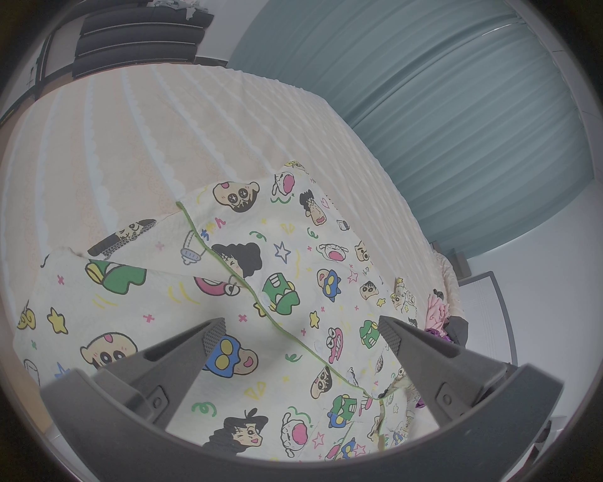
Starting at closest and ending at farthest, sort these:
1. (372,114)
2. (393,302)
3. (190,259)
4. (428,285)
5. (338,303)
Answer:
(190,259) < (338,303) < (393,302) < (428,285) < (372,114)

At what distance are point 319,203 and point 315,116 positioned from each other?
535 millimetres

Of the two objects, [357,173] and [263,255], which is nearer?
[263,255]

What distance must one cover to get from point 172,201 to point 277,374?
0.210 metres

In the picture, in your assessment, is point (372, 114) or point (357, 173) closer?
point (357, 173)

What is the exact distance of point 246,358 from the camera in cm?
12.8

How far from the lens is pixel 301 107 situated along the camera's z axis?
1.717ft

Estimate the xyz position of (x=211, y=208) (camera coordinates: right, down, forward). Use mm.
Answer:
(-91, -34, 152)

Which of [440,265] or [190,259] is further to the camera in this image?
[440,265]

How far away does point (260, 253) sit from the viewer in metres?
0.181

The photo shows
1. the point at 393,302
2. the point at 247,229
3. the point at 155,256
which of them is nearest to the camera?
the point at 155,256

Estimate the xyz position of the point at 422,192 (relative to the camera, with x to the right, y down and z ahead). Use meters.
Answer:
(1.048, -0.420, 1.167)

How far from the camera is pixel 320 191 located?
0.990ft

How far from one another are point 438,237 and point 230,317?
1.905m

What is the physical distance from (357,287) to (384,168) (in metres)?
1.340

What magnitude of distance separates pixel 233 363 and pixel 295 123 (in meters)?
0.543

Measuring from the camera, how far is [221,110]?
0.245 m

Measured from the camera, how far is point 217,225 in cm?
15.6

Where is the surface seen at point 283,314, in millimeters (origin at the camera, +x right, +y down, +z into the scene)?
(-19, 78, 166)

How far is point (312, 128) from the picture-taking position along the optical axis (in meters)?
0.473

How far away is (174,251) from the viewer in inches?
4.97

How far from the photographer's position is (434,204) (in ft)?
3.817

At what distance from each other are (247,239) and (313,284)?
0.103m
